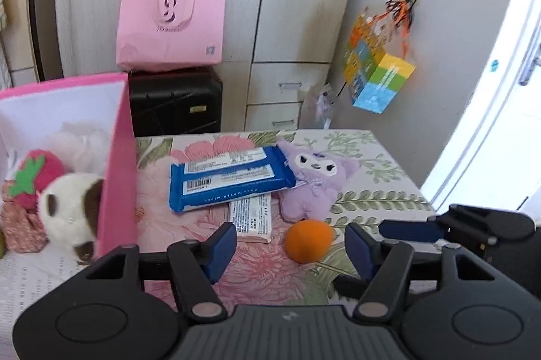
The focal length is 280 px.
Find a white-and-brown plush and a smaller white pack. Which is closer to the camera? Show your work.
White-and-brown plush: pixel (71, 211), depth ≈ 16.2 cm
Smaller white pack: pixel (250, 218), depth ≈ 26.1 cm
Depths: 16.2 < 26.1
Closer to the camera: white-and-brown plush
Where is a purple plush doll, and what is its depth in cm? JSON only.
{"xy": [315, 180], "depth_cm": 30.2}
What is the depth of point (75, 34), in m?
0.641
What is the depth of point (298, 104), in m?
1.216
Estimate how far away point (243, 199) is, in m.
0.280
